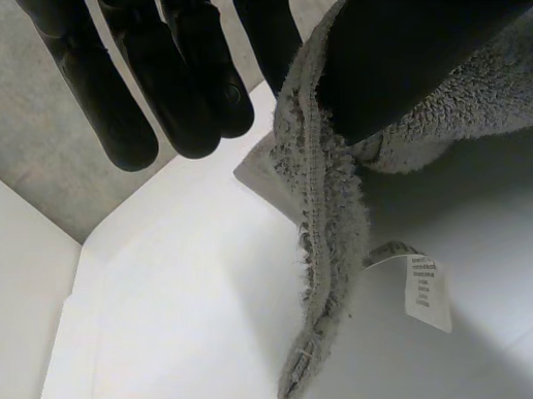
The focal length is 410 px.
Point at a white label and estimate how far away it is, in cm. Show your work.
Pixel: (431, 295)
Edges: (405, 296), (448, 291)
Apparent size = sqrt((448 - 405)^2 + (296 - 291)^2) = 43 px
True size: about 2.1 cm
Depth = focal length * true size / apparent size = 410 * 2.1 / 43 = 20.0 cm
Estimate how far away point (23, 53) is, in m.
0.57
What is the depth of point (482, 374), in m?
0.16
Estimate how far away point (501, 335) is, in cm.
16.8
